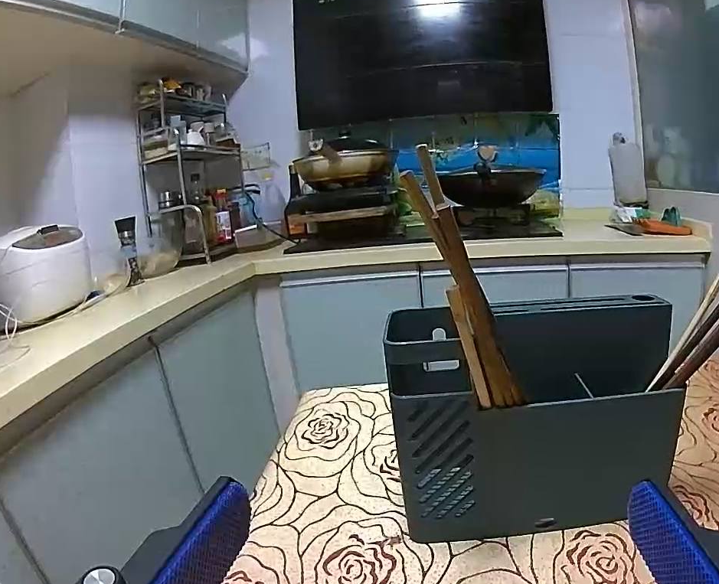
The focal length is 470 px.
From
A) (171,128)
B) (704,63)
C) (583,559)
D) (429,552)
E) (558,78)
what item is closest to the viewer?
(583,559)

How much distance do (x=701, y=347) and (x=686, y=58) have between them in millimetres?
1181

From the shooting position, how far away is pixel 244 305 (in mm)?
1197

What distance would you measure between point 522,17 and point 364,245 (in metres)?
0.942

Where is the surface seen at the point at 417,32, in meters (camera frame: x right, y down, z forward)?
(0.157, -0.865, 1.389)

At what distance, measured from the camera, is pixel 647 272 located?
3.316 feet

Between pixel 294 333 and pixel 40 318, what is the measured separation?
0.662 metres

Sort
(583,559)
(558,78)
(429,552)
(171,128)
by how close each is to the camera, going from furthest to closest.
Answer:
(558,78) > (171,128) > (429,552) > (583,559)

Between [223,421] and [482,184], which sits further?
[482,184]

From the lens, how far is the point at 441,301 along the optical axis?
1146mm

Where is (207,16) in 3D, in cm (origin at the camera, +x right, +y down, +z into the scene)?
(-53.6, -92.6, 133.2)

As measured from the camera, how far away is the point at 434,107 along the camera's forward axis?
145.1 centimetres

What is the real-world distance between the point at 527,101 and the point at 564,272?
664mm

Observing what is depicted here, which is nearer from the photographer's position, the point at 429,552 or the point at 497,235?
the point at 429,552

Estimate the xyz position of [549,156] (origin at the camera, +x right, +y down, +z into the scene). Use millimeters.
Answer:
(640, -490, 1508)

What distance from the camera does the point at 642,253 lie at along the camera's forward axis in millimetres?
1006

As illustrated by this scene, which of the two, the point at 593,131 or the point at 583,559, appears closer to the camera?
the point at 583,559

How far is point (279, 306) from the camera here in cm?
123.9

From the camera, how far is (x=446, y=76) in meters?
1.414

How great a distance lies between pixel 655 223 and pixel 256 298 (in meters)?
1.097

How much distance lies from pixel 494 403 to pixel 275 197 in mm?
1535

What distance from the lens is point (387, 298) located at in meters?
1.171

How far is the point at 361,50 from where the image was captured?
144.3cm
